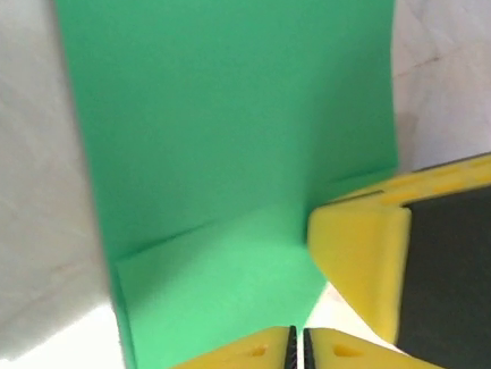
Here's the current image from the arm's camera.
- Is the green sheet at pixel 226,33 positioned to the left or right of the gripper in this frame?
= left
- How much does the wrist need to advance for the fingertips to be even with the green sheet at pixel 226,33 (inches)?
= 1.9
